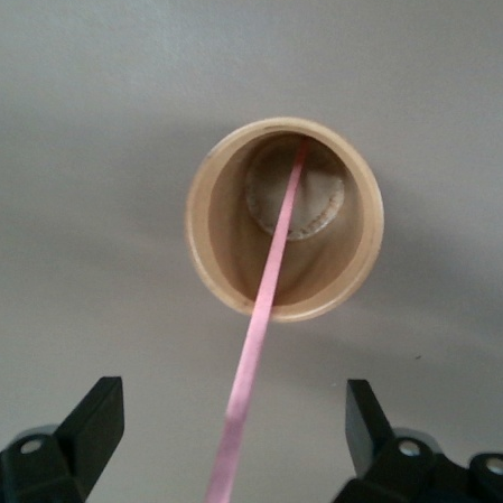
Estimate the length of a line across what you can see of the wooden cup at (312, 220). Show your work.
Physical size ≈ 8.1 cm
Edge pixels: (185, 220), (383, 220)
Apparent size = 383 - 185 = 198 px
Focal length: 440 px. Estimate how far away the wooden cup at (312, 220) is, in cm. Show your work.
Distance from the camera = focal length · physical size / apparent size = 440 · 8.1 / 198 = 18.0 cm
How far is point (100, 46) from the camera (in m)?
0.285
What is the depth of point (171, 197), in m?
0.303
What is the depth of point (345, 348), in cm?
31.5
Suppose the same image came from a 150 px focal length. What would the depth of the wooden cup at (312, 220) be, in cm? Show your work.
Distance from the camera = focal length · physical size / apparent size = 150 · 8.1 / 198 = 6.1 cm
